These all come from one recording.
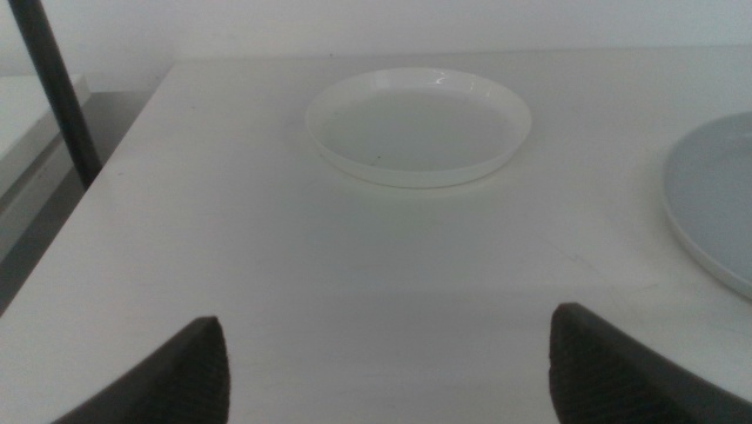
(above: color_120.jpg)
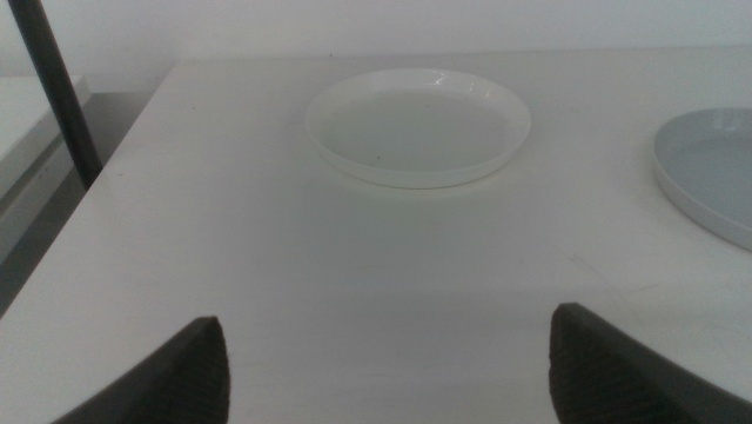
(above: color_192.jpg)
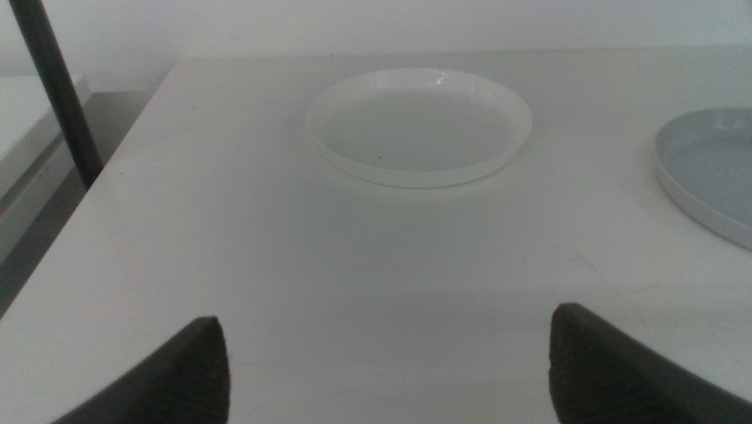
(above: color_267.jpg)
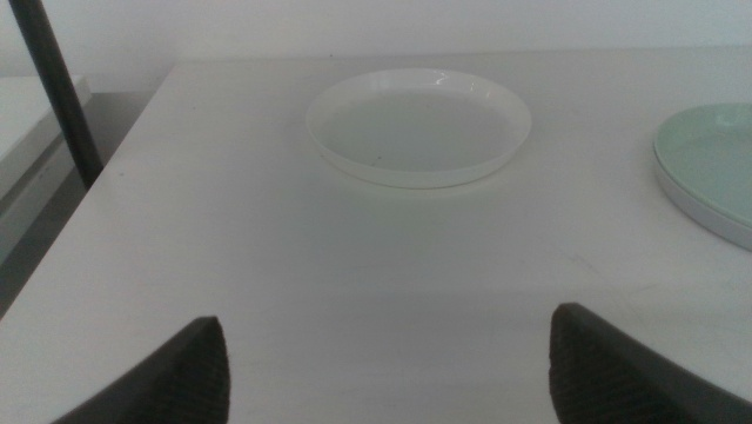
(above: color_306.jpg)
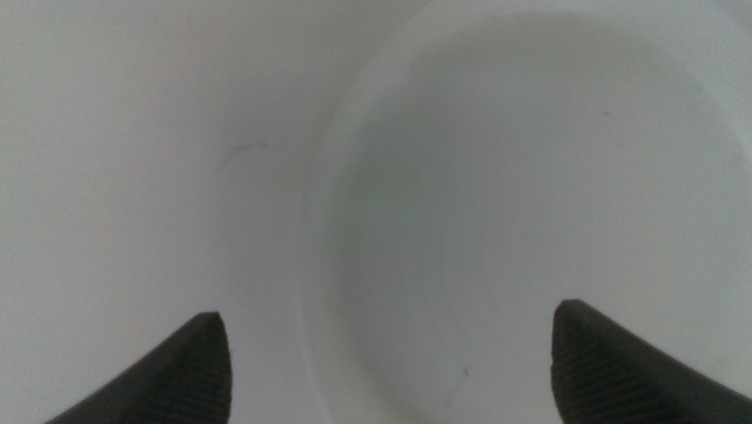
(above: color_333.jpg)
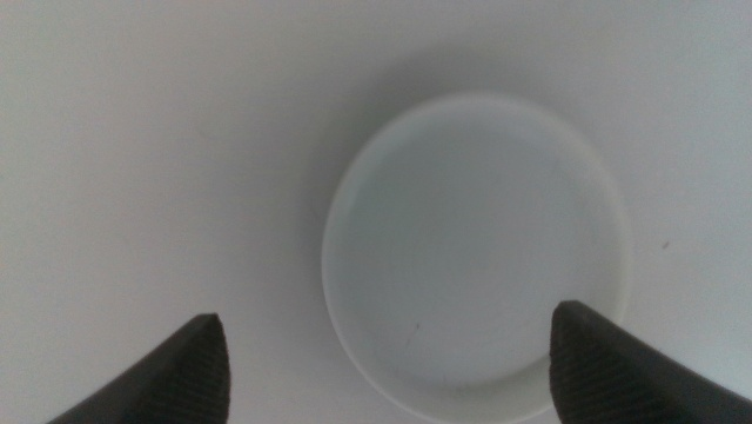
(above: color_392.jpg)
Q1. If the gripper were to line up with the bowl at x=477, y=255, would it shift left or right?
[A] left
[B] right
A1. B

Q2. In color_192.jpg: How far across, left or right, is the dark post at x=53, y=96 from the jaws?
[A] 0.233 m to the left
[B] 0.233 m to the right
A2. A

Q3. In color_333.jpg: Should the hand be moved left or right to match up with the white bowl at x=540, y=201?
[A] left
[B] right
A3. B

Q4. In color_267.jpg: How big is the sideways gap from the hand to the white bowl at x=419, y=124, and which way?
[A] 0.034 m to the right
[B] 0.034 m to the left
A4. A

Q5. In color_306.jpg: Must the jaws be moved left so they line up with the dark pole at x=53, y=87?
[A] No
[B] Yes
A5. B

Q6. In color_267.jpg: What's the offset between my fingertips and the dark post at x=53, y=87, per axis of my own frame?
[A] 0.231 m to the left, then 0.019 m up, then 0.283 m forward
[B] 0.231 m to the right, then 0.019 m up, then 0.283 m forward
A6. A

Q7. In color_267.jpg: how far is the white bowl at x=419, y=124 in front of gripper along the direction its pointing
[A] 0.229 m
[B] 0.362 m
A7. B

